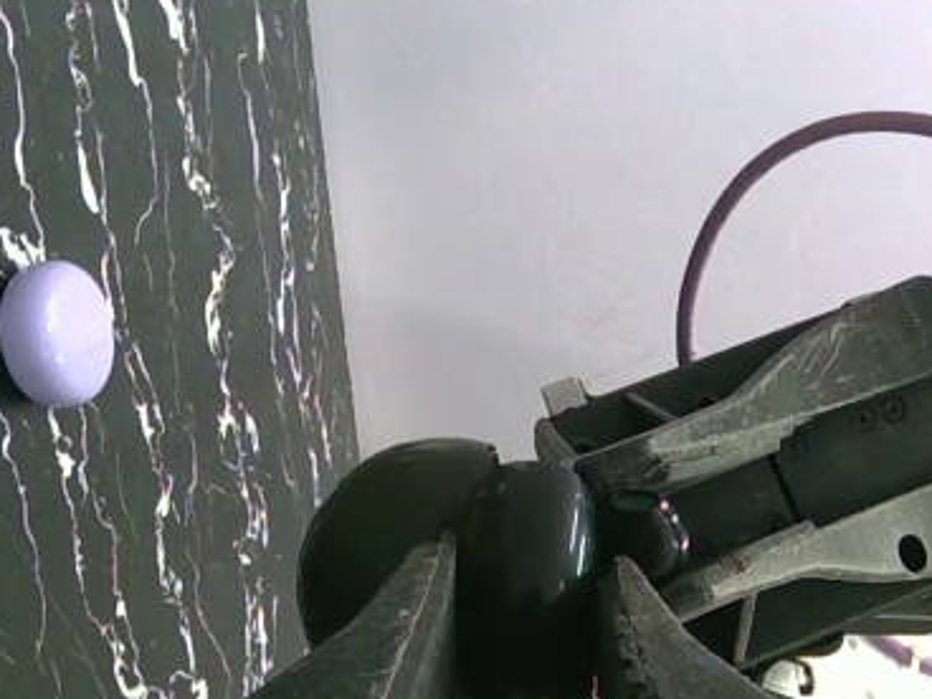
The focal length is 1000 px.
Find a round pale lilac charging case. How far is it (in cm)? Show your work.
Pixel: (54, 305)
Edge pixels: (55, 262), (55, 406)
Span in the image = 406 - 262 = 144 px
Real span ≈ 4.8 cm
Depth = focal length × real span / span in the image = 1000 × 4.8 / 144 = 33.3 cm
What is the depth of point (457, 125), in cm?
73.1
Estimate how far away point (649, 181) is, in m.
0.74
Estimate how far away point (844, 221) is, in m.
0.74
